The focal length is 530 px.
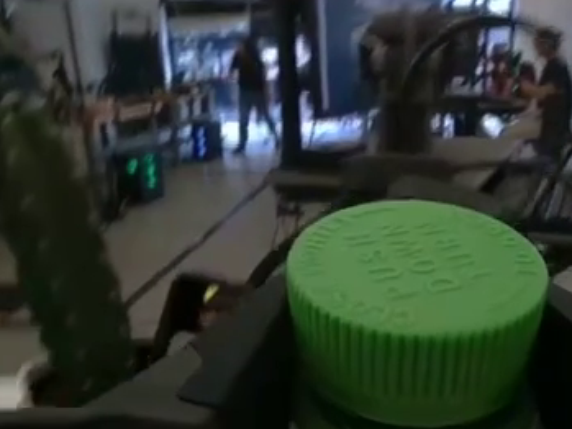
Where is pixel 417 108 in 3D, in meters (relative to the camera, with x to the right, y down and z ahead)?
(0.091, -0.073, 0.357)

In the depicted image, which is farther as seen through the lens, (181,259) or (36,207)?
(181,259)

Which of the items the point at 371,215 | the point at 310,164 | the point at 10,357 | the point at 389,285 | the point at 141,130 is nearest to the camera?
the point at 389,285

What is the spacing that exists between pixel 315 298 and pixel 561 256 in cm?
91.8

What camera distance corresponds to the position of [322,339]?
80 mm

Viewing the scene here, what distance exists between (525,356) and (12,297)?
134.62 inches

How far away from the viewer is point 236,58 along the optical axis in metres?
5.32

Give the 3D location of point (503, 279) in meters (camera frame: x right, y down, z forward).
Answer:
(0.035, 0.010, 0.081)

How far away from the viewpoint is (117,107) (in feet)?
16.56

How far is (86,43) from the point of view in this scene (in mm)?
5242

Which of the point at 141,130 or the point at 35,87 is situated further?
the point at 141,130

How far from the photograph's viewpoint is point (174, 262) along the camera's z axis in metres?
3.42

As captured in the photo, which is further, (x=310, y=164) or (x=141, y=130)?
(x=141, y=130)

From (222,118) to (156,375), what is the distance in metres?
5.50

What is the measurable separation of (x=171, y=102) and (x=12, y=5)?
5.094 feet

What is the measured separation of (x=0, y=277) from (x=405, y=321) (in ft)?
12.39

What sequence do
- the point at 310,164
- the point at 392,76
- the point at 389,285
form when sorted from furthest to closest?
1. the point at 310,164
2. the point at 392,76
3. the point at 389,285

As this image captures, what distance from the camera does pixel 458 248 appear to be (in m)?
0.09

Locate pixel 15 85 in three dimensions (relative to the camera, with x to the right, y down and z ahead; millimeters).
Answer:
(-2053, -993, 4387)

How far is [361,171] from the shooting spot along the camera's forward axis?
11.66 inches

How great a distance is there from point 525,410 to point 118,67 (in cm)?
573.5

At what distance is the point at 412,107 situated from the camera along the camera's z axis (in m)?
0.36

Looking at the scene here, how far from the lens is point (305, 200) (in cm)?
112.7
